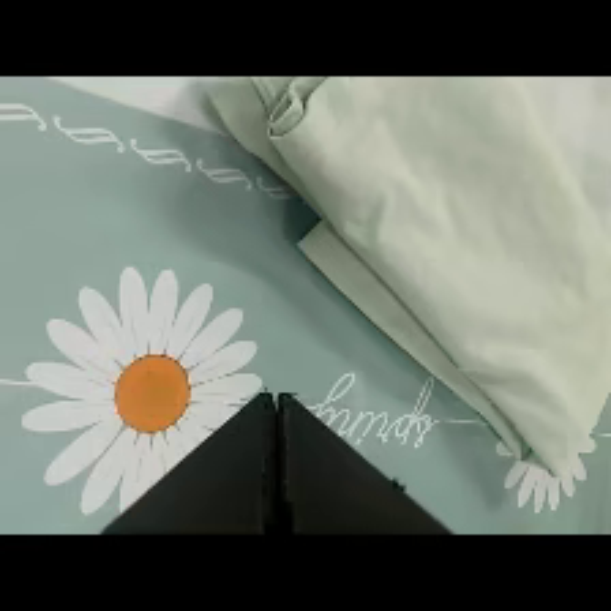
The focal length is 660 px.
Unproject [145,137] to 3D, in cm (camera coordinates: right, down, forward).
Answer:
(-6.6, -8.5, 31.1)

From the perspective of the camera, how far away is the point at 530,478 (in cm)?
47.8

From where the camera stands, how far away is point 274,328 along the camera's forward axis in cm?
35.2

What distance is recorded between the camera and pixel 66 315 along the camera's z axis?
0.292m

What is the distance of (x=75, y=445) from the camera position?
296 mm

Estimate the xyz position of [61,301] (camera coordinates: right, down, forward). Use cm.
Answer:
(-9.9, -0.7, 29.1)

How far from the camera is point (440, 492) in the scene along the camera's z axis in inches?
16.84

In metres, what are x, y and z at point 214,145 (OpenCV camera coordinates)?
(-0.036, -0.086, 0.331)

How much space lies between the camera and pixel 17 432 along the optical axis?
0.926 feet

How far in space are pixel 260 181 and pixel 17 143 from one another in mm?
121

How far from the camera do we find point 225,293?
336mm

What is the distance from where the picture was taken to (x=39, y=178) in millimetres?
285

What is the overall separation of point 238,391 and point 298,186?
0.111 meters

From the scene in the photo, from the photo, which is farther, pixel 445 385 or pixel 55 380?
pixel 445 385

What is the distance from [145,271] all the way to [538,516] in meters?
0.352

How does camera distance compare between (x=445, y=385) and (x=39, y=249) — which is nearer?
(x=39, y=249)

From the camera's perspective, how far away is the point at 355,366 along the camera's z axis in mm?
384

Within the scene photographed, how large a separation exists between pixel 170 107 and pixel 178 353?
0.392ft

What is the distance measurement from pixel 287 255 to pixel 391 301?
0.079 metres

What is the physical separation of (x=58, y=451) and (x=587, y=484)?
414mm
